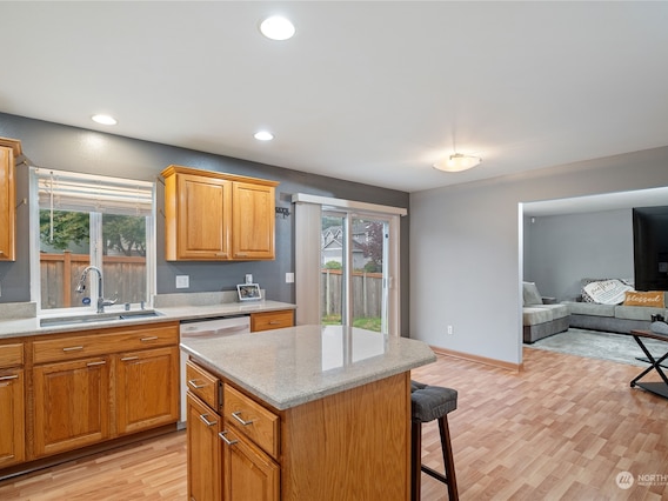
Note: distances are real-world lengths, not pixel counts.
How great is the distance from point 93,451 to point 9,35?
2.58 metres

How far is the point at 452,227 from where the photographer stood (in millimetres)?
5043

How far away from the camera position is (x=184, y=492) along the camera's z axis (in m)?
2.10

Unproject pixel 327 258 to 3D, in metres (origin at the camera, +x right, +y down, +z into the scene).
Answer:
(-0.09, 0.10, 4.82)

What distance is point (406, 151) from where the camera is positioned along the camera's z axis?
3480 mm

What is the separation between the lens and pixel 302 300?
13.6ft

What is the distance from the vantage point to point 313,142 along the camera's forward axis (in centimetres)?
326

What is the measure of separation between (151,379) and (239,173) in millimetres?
2117

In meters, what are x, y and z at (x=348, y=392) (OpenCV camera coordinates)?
(0.06, 0.55, 1.38)

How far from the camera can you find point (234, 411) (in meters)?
1.42

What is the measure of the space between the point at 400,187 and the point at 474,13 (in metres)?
3.73

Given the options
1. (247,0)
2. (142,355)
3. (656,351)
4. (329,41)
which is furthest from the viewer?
(656,351)

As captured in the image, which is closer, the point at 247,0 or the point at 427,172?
the point at 247,0

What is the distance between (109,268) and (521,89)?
3.41 meters

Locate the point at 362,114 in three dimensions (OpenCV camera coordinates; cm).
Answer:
(21, -100, 263)

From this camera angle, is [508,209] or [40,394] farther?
[508,209]

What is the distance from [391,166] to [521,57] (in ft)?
7.29

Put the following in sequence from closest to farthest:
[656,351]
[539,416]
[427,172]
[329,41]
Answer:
1. [329,41]
2. [539,416]
3. [427,172]
4. [656,351]

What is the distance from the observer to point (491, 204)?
183 inches

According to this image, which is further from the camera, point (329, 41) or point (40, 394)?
point (40, 394)

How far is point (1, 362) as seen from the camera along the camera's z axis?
2.11 meters

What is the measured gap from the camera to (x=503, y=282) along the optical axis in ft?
14.7

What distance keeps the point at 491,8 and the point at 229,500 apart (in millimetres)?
2312
